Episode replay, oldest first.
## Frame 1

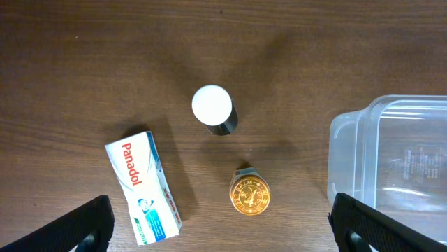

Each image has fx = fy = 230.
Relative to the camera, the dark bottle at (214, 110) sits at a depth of 17.3 centimetres.
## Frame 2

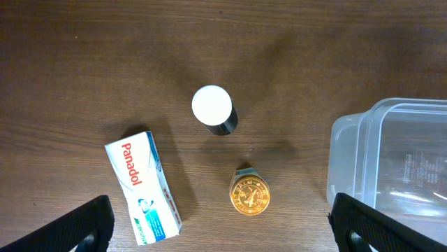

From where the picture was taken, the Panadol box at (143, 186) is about 24.8 centimetres away.
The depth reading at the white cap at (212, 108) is 17.2 centimetres.
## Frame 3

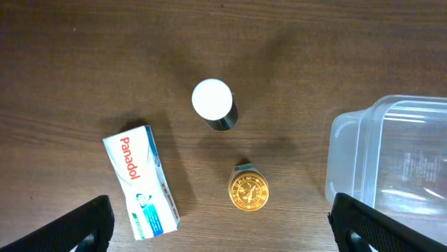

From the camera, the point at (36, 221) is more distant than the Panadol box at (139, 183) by 3.7 centimetres.
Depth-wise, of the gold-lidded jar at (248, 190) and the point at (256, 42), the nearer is the gold-lidded jar at (248, 190).
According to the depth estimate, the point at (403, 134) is 27.1 centimetres from the camera.
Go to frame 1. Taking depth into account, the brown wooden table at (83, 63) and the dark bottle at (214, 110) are 21.8 centimetres apart.
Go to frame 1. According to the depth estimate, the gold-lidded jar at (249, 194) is 22.6 centimetres from the camera.
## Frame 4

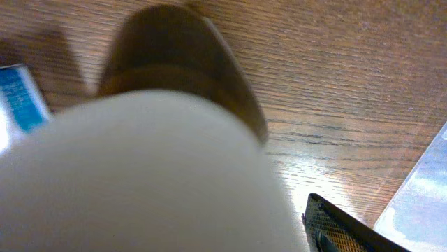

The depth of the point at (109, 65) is 11.2 centimetres.
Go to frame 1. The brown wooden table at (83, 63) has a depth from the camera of 28.7 centimetres.
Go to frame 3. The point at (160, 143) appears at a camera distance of 28.0 centimetres.
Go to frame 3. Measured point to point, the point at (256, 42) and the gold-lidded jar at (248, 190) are 17.5 centimetres apart.
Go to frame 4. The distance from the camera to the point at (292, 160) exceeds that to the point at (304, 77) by 2.1 centimetres.
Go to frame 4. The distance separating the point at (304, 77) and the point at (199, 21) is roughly 5.8 centimetres.
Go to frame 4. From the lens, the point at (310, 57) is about 11.2 centimetres away.
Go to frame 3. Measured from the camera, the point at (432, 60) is 27.1 centimetres away.
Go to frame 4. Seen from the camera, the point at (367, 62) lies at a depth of 11.3 centimetres.
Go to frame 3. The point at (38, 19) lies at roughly 28.5 centimetres from the camera.
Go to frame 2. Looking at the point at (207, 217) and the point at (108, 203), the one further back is the point at (207, 217).
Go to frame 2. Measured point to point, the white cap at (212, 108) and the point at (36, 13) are 29.4 centimetres apart.
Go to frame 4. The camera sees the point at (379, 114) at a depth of 12.5 centimetres.
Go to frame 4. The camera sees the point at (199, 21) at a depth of 10.4 centimetres.
